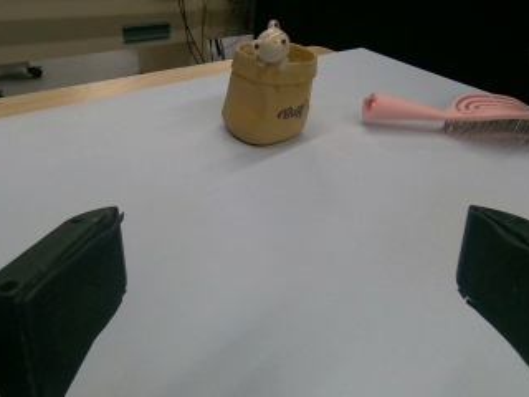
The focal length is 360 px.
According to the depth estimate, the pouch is 12.2 inches from the camera.
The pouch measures 2.9 inches across.
